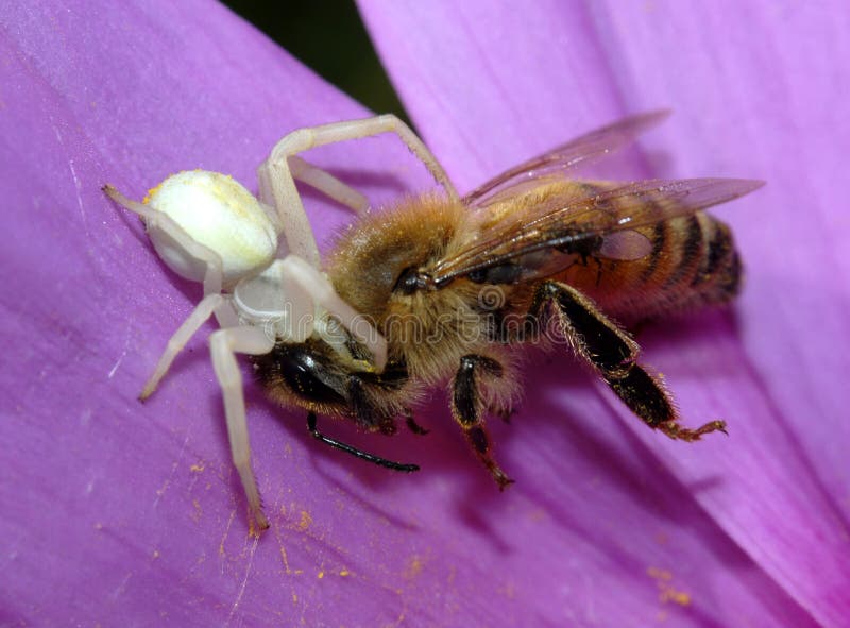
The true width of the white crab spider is 0.8 cm.
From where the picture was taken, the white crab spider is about 4.9 cm away.
